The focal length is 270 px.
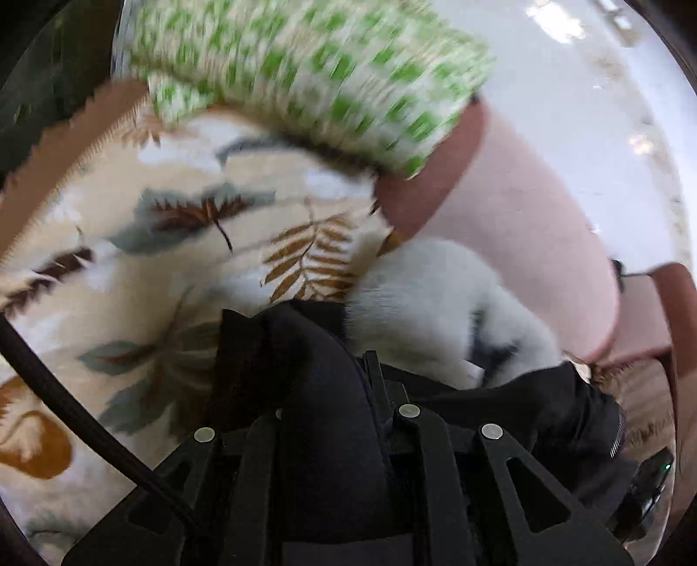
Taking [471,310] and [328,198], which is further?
[328,198]

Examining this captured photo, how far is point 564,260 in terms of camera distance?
1.234 feet

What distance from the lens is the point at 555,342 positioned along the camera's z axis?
314 mm

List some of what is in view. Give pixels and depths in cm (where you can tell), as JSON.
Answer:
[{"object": "green-and-white patterned cloth", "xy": [314, 74], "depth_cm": 19.7}, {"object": "pink padded headboard", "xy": [523, 209], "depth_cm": 34.6}, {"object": "black garment", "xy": [318, 392]}, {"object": "bedspread", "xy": [131, 270], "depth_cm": 19.0}]

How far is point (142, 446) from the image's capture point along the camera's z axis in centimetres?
13.7

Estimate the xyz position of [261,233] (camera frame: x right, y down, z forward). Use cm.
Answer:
(-8.9, -5.9, 26.4)

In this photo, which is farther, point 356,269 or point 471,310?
point 356,269

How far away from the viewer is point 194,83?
228 millimetres

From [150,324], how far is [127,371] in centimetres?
4.7

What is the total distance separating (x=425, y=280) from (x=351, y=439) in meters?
0.198

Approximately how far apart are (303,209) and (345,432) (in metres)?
0.269

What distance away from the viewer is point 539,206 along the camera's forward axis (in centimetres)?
34.9

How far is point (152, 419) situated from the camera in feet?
0.502

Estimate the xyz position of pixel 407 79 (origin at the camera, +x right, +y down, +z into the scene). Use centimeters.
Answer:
(5.7, -19.9, 19.1)

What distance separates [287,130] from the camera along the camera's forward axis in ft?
0.981

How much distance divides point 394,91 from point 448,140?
0.524 feet

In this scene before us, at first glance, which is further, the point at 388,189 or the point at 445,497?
the point at 388,189

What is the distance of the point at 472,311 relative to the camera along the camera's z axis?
0.278m
